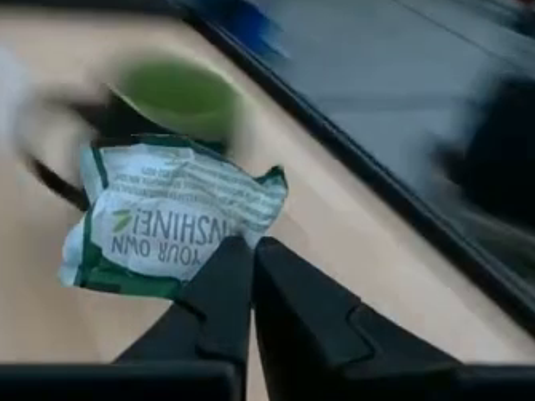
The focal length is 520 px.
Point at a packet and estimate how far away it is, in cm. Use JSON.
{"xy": [174, 200], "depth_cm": 11.9}
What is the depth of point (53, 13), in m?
0.598
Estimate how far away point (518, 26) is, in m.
4.104
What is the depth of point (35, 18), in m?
0.576
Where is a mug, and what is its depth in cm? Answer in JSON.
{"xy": [168, 96], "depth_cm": 33.7}
